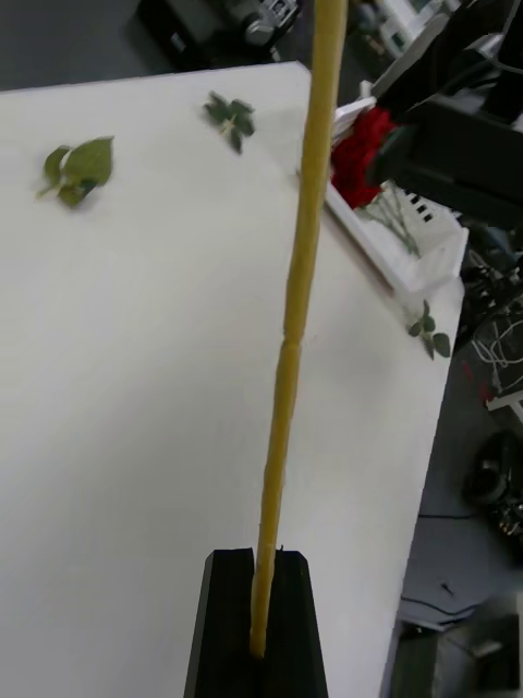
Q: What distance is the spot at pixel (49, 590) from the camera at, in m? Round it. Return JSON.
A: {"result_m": 0.30}
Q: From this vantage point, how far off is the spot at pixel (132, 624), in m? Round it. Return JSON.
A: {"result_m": 0.32}
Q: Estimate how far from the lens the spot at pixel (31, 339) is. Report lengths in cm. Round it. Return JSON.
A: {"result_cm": 36}
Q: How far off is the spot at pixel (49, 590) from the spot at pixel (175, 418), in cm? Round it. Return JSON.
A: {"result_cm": 17}
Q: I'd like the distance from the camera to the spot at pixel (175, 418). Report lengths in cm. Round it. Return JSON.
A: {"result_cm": 42}
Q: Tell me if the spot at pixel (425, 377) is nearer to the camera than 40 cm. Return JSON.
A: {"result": false}
